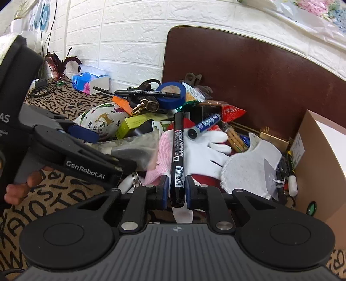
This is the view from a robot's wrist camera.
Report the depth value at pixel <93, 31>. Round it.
Estimated at 49 cm.
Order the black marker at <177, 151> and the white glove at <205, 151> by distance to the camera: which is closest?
That's the black marker.
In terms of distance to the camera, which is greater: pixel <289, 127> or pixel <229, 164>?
It's pixel <289, 127>.
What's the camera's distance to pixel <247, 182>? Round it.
It's about 19 cm away.
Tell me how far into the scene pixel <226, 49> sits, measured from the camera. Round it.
33 cm.
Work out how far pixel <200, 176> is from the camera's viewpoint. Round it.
About 18 cm from the camera.
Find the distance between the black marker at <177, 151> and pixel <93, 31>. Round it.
I'd say 65 cm.
